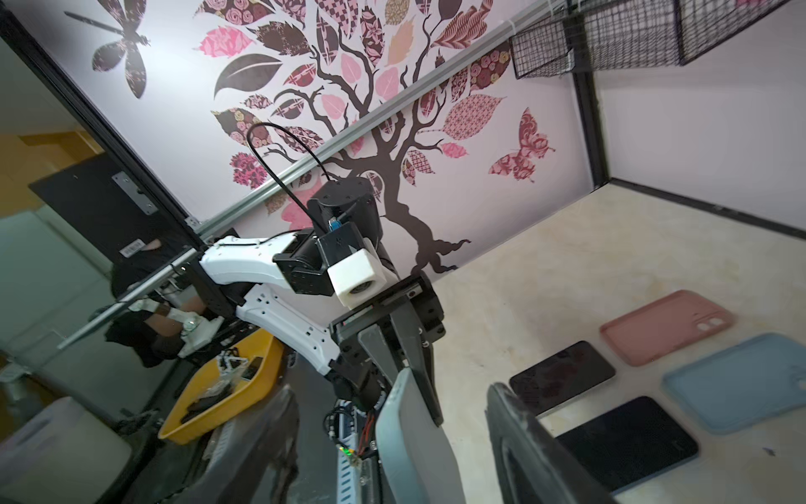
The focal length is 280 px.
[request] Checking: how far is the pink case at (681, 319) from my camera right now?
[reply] ~43.0 cm
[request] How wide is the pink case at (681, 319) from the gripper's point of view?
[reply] ~7.8 cm
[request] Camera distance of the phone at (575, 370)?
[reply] ~44.2 cm
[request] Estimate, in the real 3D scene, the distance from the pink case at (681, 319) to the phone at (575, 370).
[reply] ~17.3 cm
